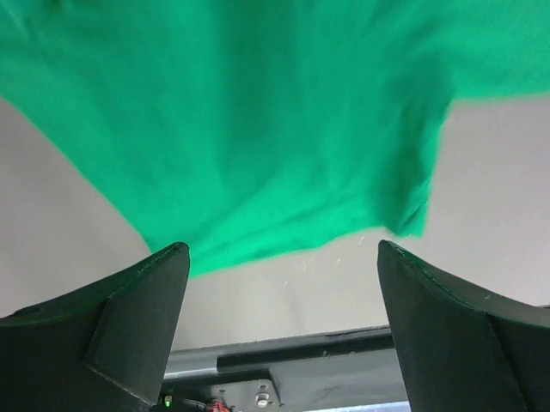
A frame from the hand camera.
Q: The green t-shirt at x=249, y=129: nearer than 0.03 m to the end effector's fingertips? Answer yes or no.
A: No.
